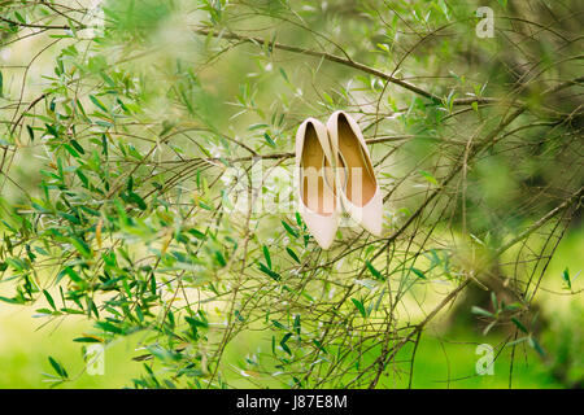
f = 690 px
Let me know the depth of the white high heel shoe at pixel x=314, y=182. (in centimetres)
128 cm
Camera distance of the spot at pixel x=323, y=195 (centimetres)?
125 cm
Give me the range from the camera to the spot at pixel x=323, y=222. (in centimetres)
117 cm
